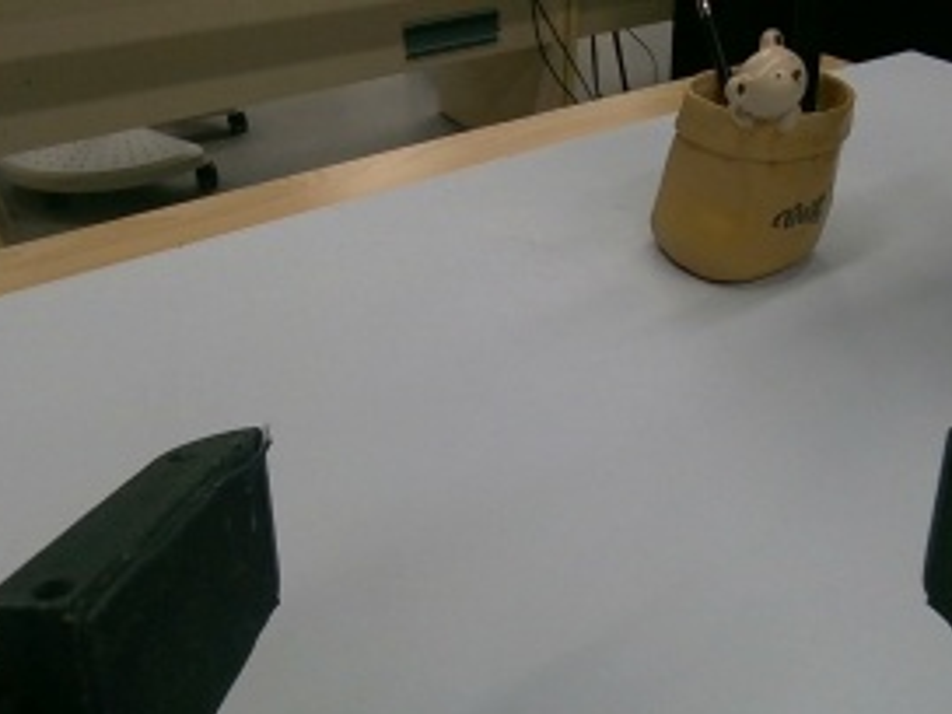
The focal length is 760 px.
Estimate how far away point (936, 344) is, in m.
0.322
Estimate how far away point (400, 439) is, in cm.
27.7
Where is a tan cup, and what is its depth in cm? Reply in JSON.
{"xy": [740, 211], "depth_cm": 33.2}
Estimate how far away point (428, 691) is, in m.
0.203
